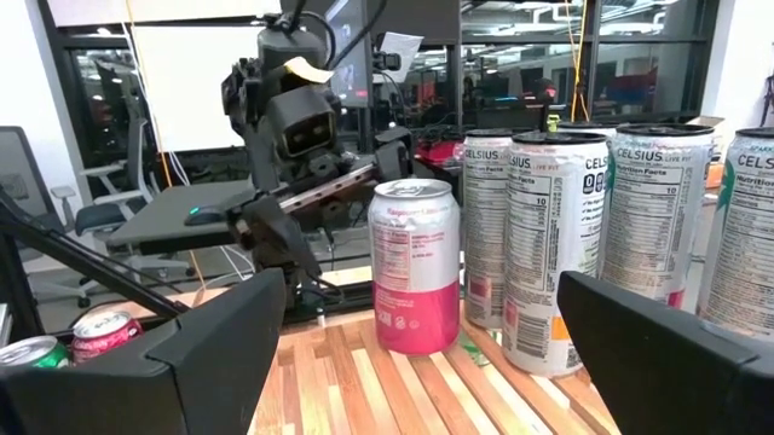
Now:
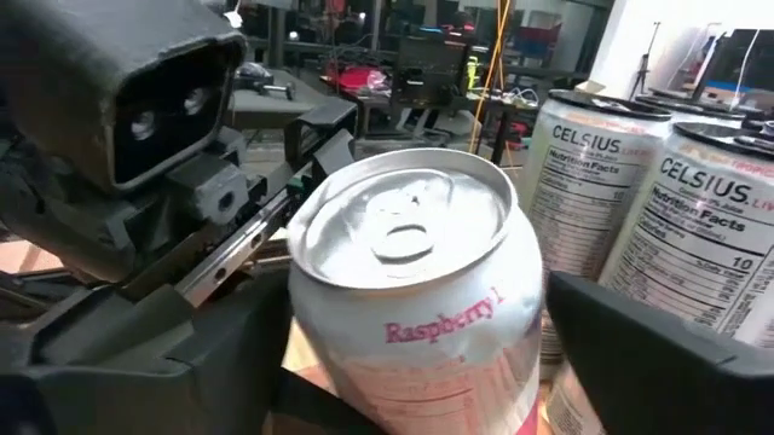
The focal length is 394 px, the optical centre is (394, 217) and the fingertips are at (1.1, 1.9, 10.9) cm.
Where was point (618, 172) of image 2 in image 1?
[502, 170]
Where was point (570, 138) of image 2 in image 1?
[472, 155]
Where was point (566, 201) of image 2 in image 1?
[480, 194]
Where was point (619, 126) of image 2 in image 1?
[500, 143]
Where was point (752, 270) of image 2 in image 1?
[547, 204]
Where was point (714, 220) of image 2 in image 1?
[523, 180]
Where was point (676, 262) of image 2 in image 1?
[517, 209]
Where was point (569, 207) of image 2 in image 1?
[482, 197]
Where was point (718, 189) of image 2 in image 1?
[520, 163]
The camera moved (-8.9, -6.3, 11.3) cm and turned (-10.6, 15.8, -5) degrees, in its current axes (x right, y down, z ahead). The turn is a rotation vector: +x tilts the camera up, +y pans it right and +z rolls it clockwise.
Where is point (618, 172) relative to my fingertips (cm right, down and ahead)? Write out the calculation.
Match in image 1: (502, 170)
Lens distortion: small
With the camera's turn undone = (502, 170) rotated by (10.6, -15.8, 5) degrees = (399, 101)
Shift in x = 399 − 618 = -219 px
Pixels from centre = 399 − 394 = 5 px
Depth = (focal length × move right − pixels from centre × move ahead) ÷ shift = (394 × (-8.9) − 5 × 11.3) ÷ (-219) = (-3506.6 − 56.5) ÷ (-219) = -3563.1 ÷ (-219) = 16.3 cm
Right of the camera = (x − centre x) × depth ÷ focal length = (618 − 394) × 16.3 ÷ 394 = 9.3 cm
Down from the camera = (y − centre y) × depth ÷ focal length = (172 − 217) × 16.3 ÷ 394 = -1.9 cm
Offset = (right, down, depth) − fingertips = (9.3, -1.9, 16.3) − (1.1, 1.9, 10.9) = (8.2, -3.8, 5.4) cm
Would the fingertips close on that exact spot? no
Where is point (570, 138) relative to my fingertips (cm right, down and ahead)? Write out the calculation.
Match in image 1: (472, 155)
Lens distortion: small
With the camera's turn undone = (472, 155) rotated by (10.6, -15.8, 5) degrees = (372, 81)
Shift in x = 372 − 570 = -198 px
Pixels from centre = 372 − 394 = -22 px
Depth = (focal length × move right − pixels from centre × move ahead) ÷ shift = (394 × (-8.9) − (-22) × 11.3) ÷ (-198) = (-3506.6 − (-248.6)) ÷ (-198) = -3258 ÷ (-198) = 16.5 cm
Right of the camera = (x − centre x) × depth ÷ focal length = (570 − 394) × 16.5 ÷ 394 = 7.4 cm
Down from the camera = (y − centre y) × depth ÷ focal length = (138 − 217) × 16.5 ÷ 394 = -3.3 cm
Offset = (right, down, depth) − fingertips = (7.4, -3.3, 16.5) − (1.1, 1.9, 10.9) = (6.3, -5.2, 5.6) cm
Would the fingertips close on that exact spot? no
